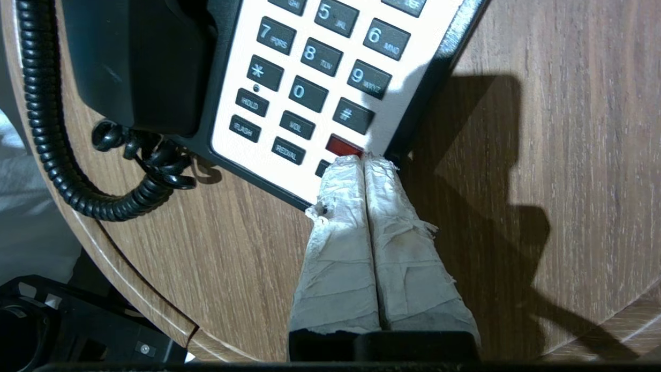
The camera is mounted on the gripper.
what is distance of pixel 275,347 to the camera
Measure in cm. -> 22 centimeters
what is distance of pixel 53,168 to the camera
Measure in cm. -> 22 centimeters
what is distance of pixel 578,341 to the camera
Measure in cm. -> 17 centimeters
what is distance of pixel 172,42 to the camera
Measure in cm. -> 13 centimeters
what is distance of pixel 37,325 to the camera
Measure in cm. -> 45 centimeters
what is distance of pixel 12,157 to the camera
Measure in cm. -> 44 centimeters
